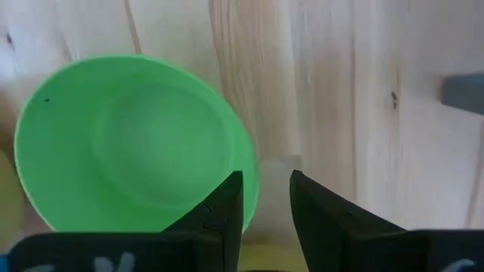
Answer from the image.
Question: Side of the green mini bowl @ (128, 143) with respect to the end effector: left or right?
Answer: left

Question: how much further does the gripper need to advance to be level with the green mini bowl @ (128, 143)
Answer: about 2.3 in

